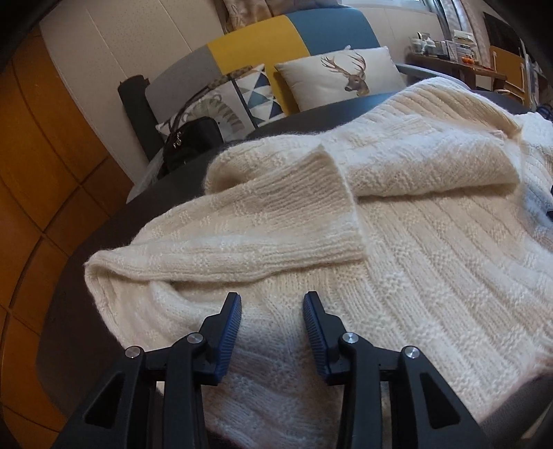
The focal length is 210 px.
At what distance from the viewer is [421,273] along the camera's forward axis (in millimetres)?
100

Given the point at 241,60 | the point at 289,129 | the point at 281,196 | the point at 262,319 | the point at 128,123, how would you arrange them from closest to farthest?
the point at 262,319 → the point at 281,196 → the point at 289,129 → the point at 241,60 → the point at 128,123

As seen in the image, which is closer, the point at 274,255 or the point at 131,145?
the point at 274,255

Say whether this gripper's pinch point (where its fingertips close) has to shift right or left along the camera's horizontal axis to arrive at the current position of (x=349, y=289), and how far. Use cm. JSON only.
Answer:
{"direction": "right", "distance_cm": 4.4}

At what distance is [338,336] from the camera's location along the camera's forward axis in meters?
0.077

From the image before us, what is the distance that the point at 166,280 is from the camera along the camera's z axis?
0.479 ft

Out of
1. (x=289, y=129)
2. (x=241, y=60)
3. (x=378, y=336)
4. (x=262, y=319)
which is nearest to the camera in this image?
(x=378, y=336)

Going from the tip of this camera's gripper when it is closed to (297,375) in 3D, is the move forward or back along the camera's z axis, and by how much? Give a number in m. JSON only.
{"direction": "back", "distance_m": 0.036}

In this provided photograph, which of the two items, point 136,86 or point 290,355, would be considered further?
point 136,86

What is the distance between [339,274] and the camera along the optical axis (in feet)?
0.395

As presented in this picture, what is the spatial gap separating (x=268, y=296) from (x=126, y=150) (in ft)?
4.782

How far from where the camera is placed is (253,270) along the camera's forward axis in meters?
0.133

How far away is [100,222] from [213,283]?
1150mm

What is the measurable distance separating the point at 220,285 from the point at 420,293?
4.95 inches

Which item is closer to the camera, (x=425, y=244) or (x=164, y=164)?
(x=425, y=244)

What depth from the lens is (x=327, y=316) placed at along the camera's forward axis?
0.301ft

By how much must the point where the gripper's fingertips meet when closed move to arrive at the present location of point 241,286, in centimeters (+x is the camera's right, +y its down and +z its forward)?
(-2.0, -0.5, 0.7)

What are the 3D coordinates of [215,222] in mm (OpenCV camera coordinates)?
(-46, -15, 170)

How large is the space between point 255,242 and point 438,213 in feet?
0.432

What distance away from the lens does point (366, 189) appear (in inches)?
5.39

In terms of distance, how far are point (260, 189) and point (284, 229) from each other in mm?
36

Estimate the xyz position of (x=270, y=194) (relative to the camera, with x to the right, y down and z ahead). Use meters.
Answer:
(-0.001, -0.033, 0.149)

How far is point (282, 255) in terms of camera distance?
0.428 feet

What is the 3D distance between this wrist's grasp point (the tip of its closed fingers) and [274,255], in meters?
0.026

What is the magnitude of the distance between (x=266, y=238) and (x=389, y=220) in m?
0.086

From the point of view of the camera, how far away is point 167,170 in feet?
2.471

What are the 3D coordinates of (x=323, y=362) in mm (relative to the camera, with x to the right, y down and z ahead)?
(19, 45, 68)
